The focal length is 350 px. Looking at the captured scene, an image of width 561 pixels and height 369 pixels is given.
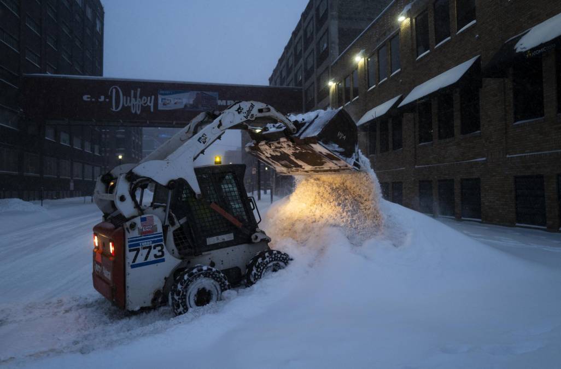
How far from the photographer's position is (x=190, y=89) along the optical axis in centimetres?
2766

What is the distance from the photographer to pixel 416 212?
6.30m

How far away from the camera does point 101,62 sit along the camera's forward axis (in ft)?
170

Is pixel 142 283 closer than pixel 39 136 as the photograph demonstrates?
Yes

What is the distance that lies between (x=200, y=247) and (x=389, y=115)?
1452 cm

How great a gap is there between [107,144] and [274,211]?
243ft

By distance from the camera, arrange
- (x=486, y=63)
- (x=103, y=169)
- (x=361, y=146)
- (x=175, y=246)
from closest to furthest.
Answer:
(x=175, y=246)
(x=486, y=63)
(x=361, y=146)
(x=103, y=169)

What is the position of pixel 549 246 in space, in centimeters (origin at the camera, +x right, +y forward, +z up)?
(560, 730, -129)

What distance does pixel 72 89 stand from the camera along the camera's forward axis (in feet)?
86.3

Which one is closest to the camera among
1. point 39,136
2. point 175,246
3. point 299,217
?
point 175,246

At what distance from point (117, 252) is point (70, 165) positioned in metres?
41.9

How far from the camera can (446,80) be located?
1288cm

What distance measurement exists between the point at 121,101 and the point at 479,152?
24637 mm

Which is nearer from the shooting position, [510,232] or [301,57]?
[510,232]

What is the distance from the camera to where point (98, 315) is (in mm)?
4516

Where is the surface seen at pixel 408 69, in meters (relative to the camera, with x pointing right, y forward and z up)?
(6.19, 16.97, 5.59)

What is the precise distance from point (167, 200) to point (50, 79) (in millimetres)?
29016

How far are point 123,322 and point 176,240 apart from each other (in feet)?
3.73

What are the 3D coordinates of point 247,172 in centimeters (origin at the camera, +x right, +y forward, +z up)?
(-749, 7925, 272)

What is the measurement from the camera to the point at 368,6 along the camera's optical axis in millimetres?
29141

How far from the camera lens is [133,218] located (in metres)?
3.97

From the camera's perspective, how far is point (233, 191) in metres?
4.94

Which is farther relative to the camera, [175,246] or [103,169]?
[103,169]
